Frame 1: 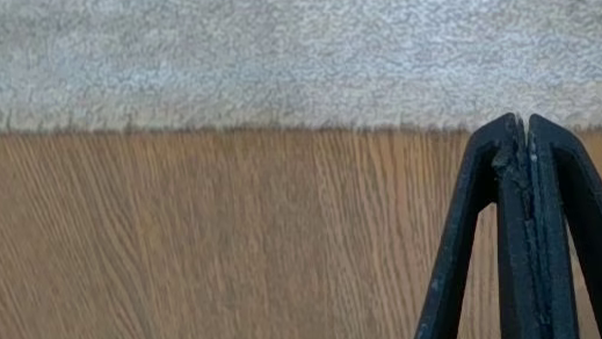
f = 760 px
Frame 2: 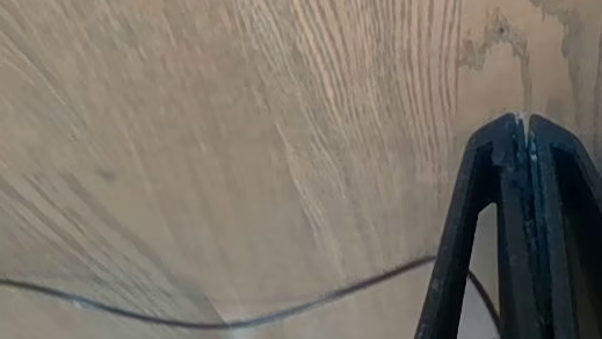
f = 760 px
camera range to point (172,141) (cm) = 58.8
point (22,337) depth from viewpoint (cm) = 98.9
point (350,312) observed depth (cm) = 85.5
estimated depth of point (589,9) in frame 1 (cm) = 39.3
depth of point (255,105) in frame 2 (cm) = 54.0
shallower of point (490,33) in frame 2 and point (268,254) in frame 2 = point (490,33) in frame 2
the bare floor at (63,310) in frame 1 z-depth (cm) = 59.1
